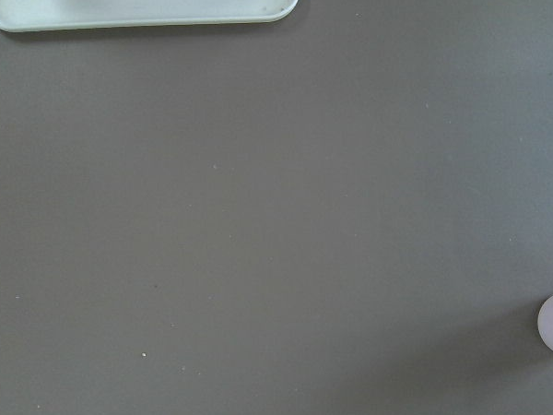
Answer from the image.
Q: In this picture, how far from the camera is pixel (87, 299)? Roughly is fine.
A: By my estimate, pixel (87, 299) is 386 mm from the camera.
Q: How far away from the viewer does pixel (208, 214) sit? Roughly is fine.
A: The z-distance from the camera to pixel (208, 214) is 395 mm.
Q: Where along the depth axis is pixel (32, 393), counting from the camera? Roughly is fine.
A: Pixel (32, 393) has a depth from the camera of 376 mm.
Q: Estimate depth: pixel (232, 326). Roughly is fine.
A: The distance between the camera and pixel (232, 326) comes out to 384 mm.
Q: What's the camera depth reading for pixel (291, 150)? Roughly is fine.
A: The distance from the camera to pixel (291, 150) is 402 mm.
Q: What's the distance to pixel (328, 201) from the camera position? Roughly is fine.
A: By my estimate, pixel (328, 201) is 397 mm from the camera.
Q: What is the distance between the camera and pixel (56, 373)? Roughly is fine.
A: The distance between the camera and pixel (56, 373) comes out to 378 mm.
